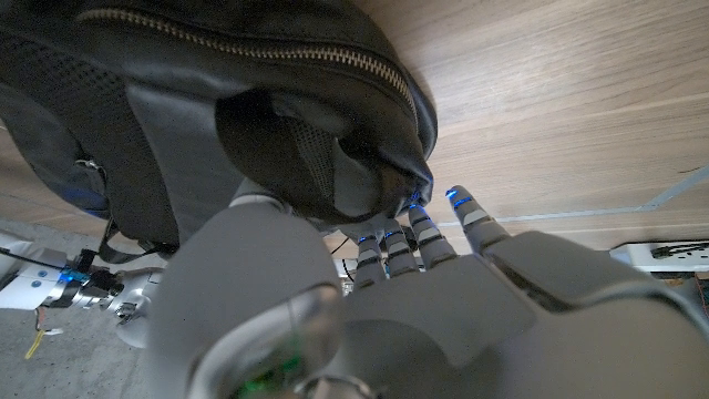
Can you tell how far the spot at <456, 26> is from the camera? -> 16 cm
What distance is the spot at <522, 144> from the camera at? -> 25 cm
camera to the spot at <450, 147> distance pls -> 26 cm
Estimate depth: the spot at <175, 228>. -> 31 cm
what's the gap in depth from the spot at <133, 310> to the spot at <82, 227> -> 21 cm
Less than 10 cm between the lens and the spot at <541, 62>? -> no
What's the spatial distance between the spot at <541, 62> and the spot at <456, 26>? -> 7 cm
